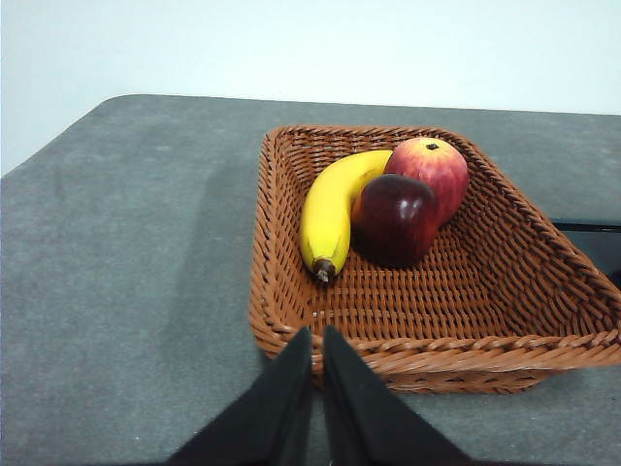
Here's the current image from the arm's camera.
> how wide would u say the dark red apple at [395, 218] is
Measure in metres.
0.061 m.
